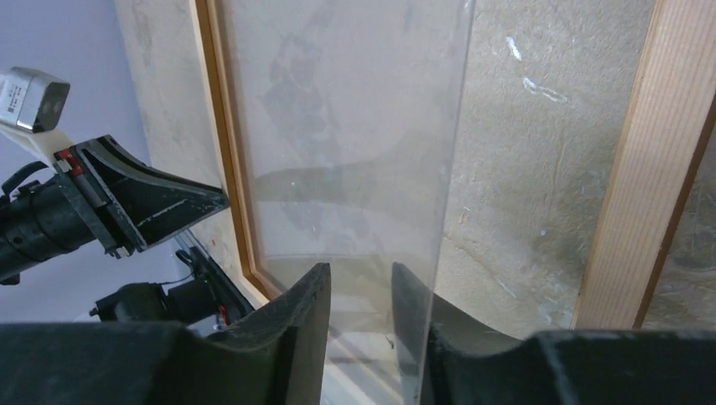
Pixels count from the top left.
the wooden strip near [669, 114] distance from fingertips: 11.2 cm
